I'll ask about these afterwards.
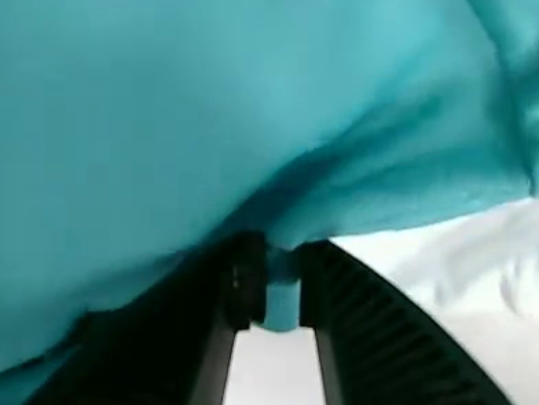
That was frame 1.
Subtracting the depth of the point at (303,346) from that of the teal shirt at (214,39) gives -3.4 inches.
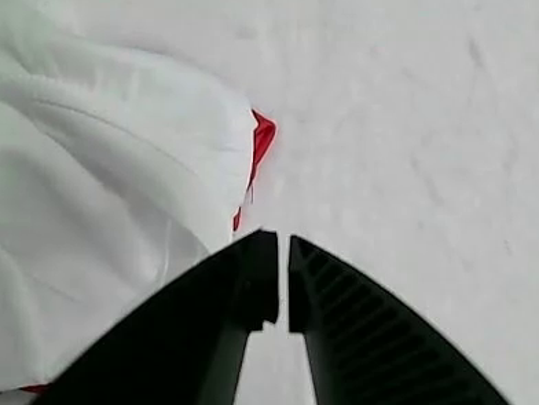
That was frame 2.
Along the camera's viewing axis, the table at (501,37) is 9.4 inches out.
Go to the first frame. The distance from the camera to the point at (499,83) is 5.3 inches.
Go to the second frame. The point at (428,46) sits 9.7 inches from the camera.
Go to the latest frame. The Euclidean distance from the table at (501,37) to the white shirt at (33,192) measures 7.3 inches.
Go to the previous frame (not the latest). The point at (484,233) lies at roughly 7.2 inches from the camera.
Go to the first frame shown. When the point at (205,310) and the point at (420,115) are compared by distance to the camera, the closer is the point at (205,310).
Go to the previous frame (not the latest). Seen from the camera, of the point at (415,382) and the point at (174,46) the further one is the point at (174,46).
